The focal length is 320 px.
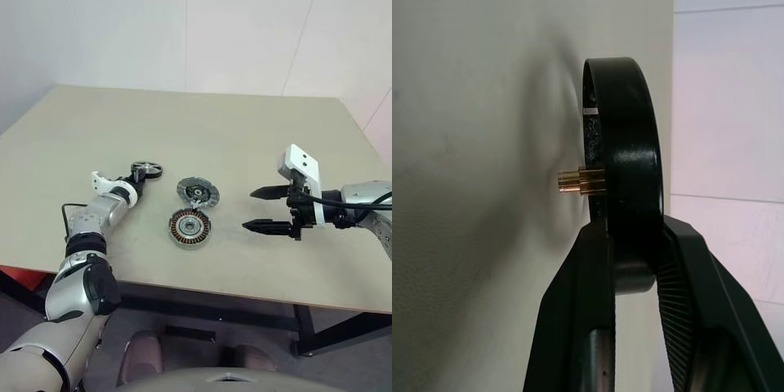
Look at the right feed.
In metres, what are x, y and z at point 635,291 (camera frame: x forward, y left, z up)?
(0.091, -0.013, -0.027)

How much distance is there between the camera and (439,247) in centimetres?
8.2

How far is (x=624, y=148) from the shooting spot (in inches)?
3.17

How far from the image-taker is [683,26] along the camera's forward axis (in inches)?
20.64

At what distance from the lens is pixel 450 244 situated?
85 millimetres

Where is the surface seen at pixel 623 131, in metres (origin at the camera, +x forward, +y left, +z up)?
(0.082, -0.009, 0.016)

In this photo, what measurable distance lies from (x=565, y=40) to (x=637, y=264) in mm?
111

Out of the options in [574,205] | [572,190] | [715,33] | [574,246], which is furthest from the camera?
[715,33]

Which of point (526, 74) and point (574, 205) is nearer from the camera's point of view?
point (526, 74)

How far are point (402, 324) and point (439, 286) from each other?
0.011m

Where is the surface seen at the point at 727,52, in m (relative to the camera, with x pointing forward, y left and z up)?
(0.532, -0.232, 0.240)

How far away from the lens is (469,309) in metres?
0.091

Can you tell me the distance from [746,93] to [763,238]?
0.354 metres

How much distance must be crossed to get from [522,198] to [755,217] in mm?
723

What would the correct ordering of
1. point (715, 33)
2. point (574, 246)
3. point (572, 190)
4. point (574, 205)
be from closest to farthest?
1. point (574, 246)
2. point (572, 190)
3. point (574, 205)
4. point (715, 33)

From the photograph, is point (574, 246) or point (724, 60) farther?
point (724, 60)

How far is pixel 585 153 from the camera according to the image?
157mm

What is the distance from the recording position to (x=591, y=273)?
0.067m

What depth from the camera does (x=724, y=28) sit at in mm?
510

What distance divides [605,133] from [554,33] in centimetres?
7.9

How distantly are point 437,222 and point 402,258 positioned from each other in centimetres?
1.2

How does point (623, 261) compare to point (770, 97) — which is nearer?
point (623, 261)

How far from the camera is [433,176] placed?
7.9 centimetres
